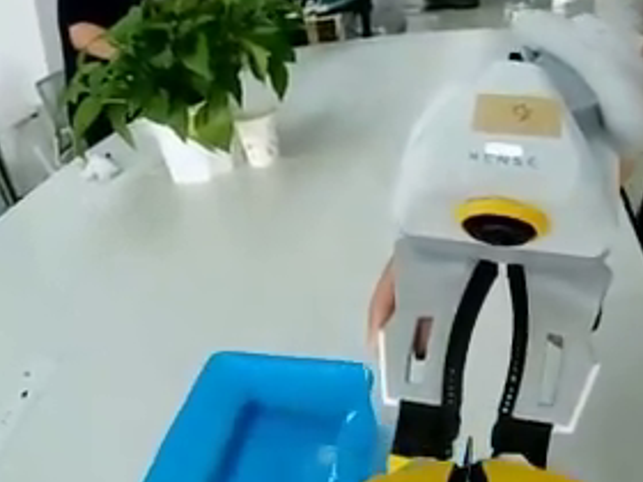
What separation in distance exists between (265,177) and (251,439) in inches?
19.28

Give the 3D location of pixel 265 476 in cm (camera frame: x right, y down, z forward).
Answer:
(-4.5, 15.1, 29.2)

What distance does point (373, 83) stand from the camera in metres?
1.13

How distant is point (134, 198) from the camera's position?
2.632 ft

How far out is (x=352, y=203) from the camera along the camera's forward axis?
611 mm

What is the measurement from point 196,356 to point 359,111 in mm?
659

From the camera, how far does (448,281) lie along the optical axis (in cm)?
16.6

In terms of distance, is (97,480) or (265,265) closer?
(97,480)

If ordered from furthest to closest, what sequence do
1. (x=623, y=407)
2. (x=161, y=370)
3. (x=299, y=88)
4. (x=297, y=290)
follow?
1. (x=299, y=88)
2. (x=297, y=290)
3. (x=161, y=370)
4. (x=623, y=407)

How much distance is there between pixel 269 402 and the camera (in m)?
0.32

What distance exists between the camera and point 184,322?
1.562 feet

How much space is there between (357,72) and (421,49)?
0.30 m

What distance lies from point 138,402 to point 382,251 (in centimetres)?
28.7

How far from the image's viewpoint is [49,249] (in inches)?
28.51

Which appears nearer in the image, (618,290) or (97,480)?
(97,480)

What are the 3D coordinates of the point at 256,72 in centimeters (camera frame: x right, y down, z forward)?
(-9.7, -22.2, 62.4)

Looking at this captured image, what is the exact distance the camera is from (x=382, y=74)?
119.0 centimetres

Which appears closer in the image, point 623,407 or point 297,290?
point 623,407

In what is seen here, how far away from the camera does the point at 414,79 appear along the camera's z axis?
3.599ft

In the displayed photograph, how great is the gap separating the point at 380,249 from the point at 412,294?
0.34 meters

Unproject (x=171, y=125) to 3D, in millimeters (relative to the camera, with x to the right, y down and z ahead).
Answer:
(-198, -143, 589)

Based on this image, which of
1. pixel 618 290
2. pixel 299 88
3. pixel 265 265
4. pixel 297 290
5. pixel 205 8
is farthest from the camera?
pixel 299 88

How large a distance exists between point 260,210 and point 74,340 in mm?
297
